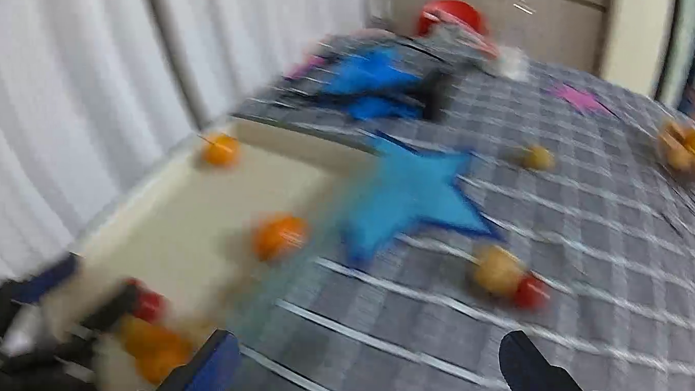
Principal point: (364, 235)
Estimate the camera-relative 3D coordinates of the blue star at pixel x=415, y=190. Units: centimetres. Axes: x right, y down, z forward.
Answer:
[3.7, -4.0, 24.8]
